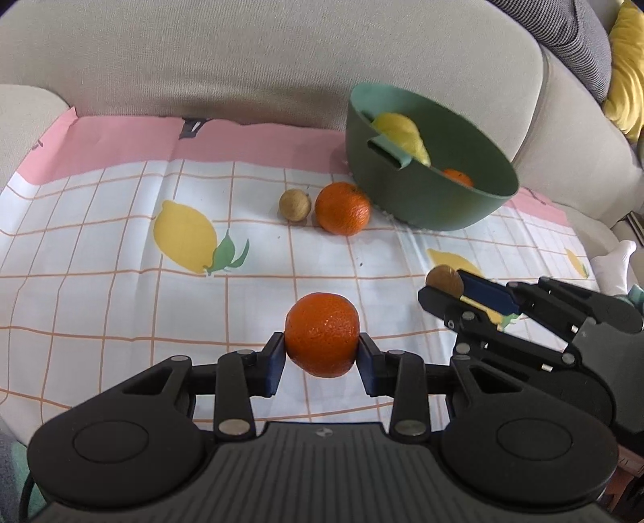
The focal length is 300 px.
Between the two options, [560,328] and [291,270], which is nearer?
[560,328]

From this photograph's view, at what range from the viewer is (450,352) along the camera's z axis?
22.0 centimetres

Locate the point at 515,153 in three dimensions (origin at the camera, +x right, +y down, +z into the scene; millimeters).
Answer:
(361, -216, 451)

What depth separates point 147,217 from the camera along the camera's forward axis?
0.20 m

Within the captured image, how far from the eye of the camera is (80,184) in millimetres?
210

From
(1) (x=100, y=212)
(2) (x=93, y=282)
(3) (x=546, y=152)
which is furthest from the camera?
(3) (x=546, y=152)

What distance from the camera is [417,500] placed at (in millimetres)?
40

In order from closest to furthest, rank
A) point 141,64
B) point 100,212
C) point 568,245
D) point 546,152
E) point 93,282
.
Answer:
point 93,282 → point 100,212 → point 141,64 → point 568,245 → point 546,152

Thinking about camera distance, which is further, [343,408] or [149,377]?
[343,408]

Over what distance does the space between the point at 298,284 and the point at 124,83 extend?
33.9 cm

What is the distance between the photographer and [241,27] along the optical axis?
25.3cm

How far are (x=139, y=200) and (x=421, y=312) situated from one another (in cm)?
25.0

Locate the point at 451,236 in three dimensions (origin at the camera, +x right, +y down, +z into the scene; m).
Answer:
(0.133, -0.034, 0.292)

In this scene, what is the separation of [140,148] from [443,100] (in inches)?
15.59

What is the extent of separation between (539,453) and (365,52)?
15.86 inches

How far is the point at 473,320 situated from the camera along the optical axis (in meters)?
0.14

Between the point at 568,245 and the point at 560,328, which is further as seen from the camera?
the point at 568,245

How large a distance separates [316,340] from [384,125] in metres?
0.25

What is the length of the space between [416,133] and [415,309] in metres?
0.20

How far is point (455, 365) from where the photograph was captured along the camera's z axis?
0.290 ft

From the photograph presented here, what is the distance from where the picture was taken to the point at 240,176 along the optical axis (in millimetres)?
251

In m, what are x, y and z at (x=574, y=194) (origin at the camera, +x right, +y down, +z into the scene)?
(0.633, -0.187, 0.541)

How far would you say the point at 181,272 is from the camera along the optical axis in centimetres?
19.1
